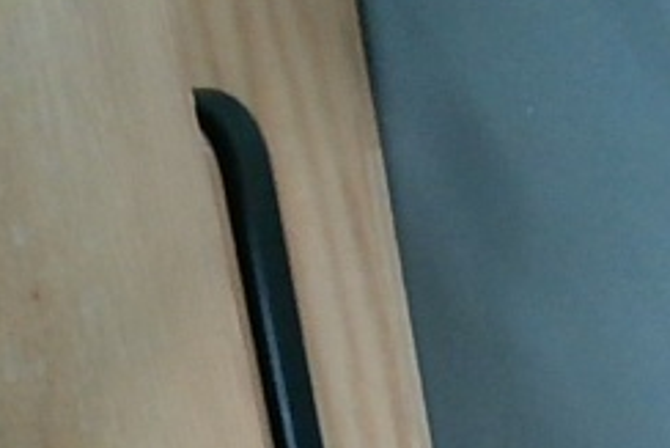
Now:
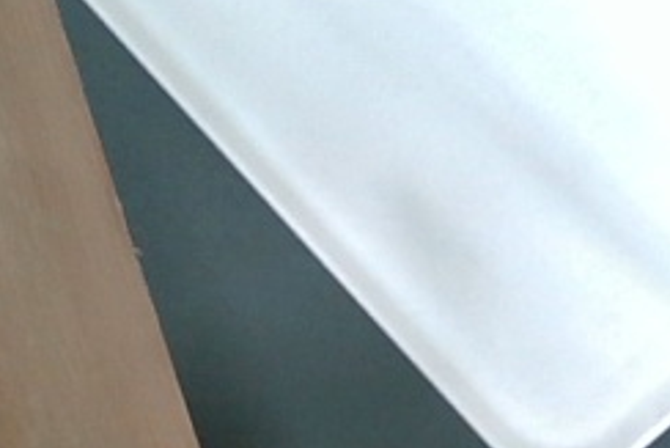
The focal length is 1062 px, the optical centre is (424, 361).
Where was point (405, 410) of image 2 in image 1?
out of view
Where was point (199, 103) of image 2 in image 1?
out of view
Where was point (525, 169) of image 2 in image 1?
out of view
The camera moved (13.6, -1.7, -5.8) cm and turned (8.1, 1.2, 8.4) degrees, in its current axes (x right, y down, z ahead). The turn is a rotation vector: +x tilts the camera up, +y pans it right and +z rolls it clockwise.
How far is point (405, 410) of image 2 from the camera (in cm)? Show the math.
In image 1: out of view, so can't triangulate
Depth ≈ 37.7 cm
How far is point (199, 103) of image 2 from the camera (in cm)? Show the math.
In image 1: out of view, so can't triangulate
Depth ≈ 37.4 cm
